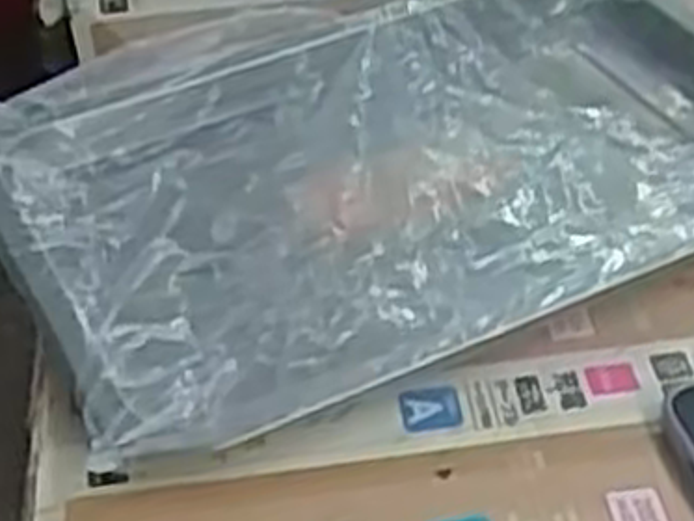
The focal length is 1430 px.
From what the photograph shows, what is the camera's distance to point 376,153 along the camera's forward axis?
564mm

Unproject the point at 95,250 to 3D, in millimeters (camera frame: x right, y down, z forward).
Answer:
(-91, -4, 528)

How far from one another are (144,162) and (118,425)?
167 millimetres

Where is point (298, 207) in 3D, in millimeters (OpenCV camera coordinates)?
(-18, -20, 550)

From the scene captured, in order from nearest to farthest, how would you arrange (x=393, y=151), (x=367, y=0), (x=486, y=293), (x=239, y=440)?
(x=239, y=440)
(x=486, y=293)
(x=393, y=151)
(x=367, y=0)

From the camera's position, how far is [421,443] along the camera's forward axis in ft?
1.512

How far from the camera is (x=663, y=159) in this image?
0.561m

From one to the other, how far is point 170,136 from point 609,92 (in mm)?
188

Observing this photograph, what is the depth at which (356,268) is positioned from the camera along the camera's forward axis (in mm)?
498

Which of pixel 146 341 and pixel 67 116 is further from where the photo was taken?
pixel 67 116

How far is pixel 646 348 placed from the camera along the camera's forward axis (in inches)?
19.46

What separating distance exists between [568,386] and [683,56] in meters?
0.194

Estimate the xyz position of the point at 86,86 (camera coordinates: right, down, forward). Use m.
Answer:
(-0.109, -0.073, 0.607)

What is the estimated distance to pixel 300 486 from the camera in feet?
1.476

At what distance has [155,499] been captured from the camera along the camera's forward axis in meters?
0.453

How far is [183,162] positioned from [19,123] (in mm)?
69

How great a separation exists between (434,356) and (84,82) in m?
0.221

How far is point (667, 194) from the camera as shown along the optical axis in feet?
1.759

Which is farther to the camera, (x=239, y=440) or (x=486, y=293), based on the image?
(x=486, y=293)

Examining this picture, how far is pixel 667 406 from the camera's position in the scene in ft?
1.531

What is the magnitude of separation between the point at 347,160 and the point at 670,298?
0.442 feet

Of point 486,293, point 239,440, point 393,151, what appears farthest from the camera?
point 393,151

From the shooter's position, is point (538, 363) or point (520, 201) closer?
point (538, 363)
